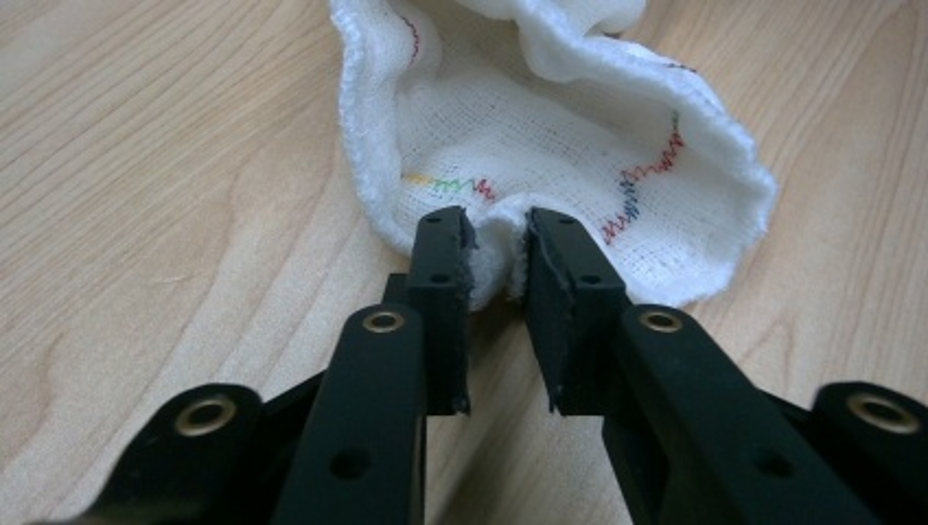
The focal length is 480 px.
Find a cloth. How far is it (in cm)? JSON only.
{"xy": [513, 112], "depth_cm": 11.6}
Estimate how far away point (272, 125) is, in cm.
13.3
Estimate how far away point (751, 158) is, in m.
0.09
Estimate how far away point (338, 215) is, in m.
0.12
